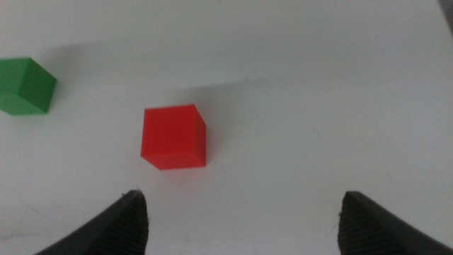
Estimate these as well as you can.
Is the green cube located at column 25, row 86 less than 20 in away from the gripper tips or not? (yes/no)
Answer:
Yes
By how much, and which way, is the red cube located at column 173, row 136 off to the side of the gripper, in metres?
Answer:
Left: 0.055 m
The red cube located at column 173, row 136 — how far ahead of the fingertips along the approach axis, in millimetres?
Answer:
About 173 mm
